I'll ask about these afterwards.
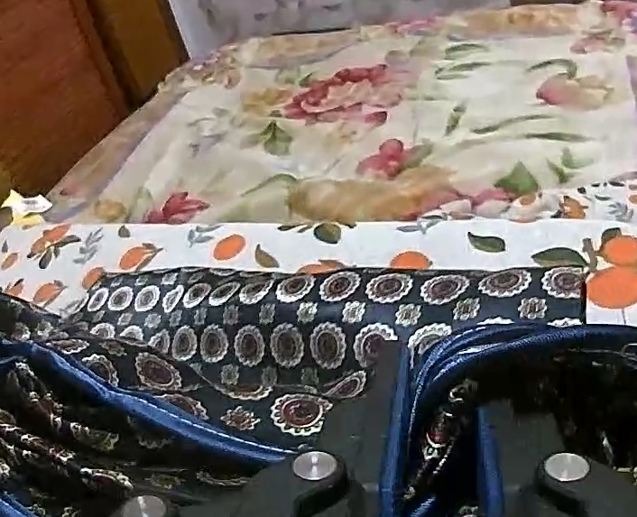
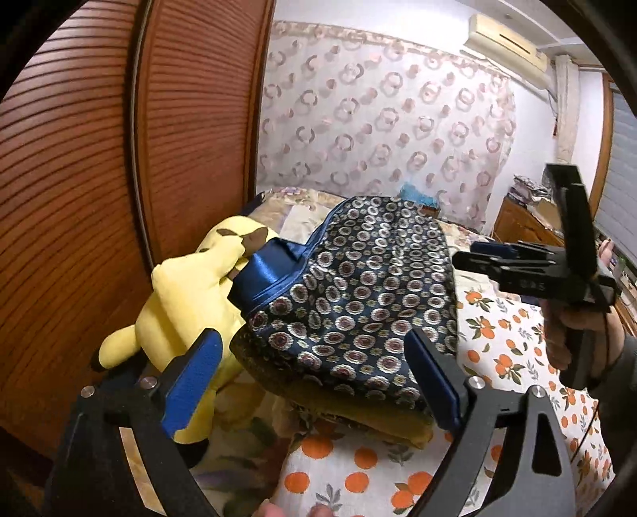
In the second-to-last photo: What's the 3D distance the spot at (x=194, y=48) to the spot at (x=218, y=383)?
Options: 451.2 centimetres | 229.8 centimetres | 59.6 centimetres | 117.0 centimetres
229.8 centimetres

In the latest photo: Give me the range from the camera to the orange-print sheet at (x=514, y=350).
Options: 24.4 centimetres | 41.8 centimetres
24.4 centimetres

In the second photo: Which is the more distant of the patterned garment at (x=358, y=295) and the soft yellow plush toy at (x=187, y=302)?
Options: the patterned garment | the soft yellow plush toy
the soft yellow plush toy

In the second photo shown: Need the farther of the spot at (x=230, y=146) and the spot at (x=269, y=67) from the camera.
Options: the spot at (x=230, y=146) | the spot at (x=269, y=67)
the spot at (x=269, y=67)

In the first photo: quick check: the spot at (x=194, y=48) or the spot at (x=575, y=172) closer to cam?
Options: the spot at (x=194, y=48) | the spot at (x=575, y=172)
the spot at (x=575, y=172)

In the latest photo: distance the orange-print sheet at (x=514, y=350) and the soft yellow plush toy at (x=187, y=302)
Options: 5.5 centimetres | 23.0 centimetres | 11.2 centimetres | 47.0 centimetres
47.0 centimetres

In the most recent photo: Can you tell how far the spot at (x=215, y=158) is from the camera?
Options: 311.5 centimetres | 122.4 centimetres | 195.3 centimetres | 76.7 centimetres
76.7 centimetres

